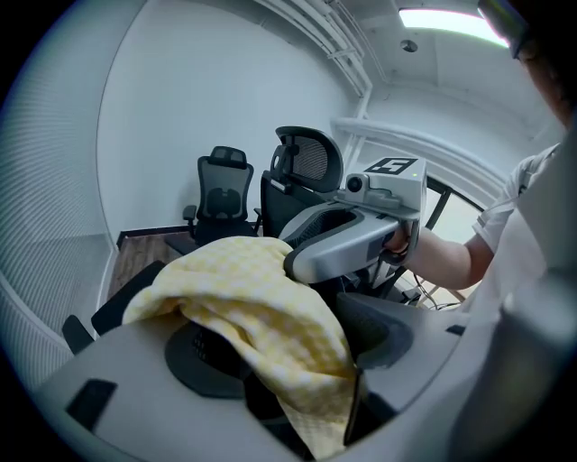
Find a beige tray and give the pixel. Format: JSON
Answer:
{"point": null}
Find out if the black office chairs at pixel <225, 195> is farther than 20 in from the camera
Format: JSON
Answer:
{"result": true}
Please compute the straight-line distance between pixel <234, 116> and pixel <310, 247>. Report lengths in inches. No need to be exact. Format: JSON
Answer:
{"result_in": 68}
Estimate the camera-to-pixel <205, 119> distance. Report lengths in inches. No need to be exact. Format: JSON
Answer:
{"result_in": 39}
